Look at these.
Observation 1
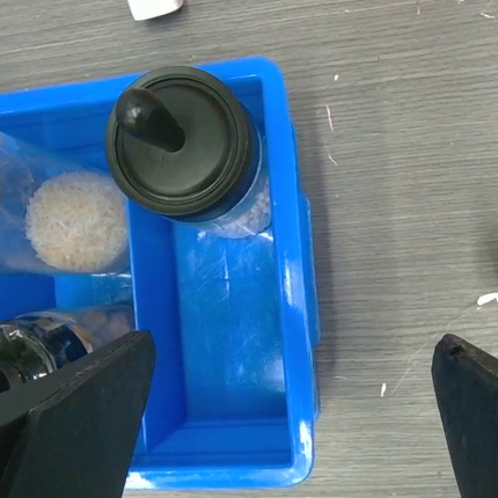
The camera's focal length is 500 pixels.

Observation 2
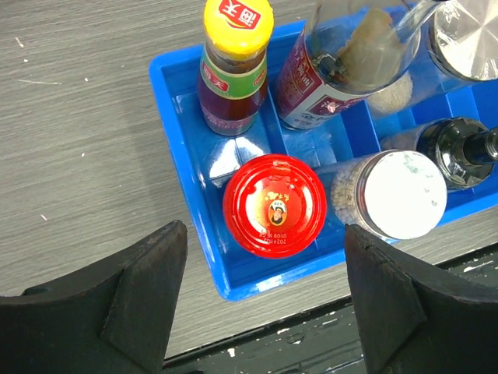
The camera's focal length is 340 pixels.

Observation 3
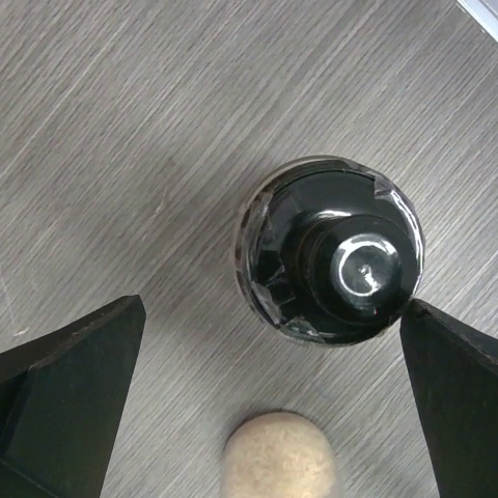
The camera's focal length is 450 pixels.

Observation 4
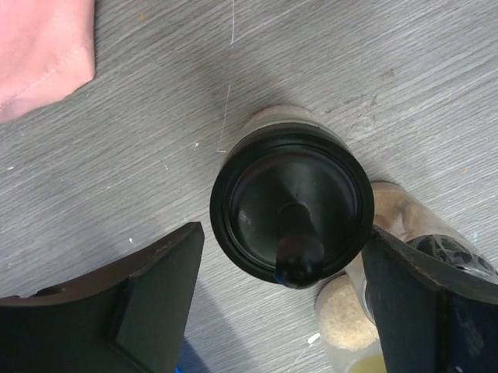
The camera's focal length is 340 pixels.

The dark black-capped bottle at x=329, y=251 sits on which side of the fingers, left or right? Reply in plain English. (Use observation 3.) For the dark black-capped bottle at x=329, y=251, it's right.
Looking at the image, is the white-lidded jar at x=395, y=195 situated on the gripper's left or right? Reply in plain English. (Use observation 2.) My answer: right.
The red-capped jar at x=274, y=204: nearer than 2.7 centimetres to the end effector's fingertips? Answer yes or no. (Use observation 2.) No
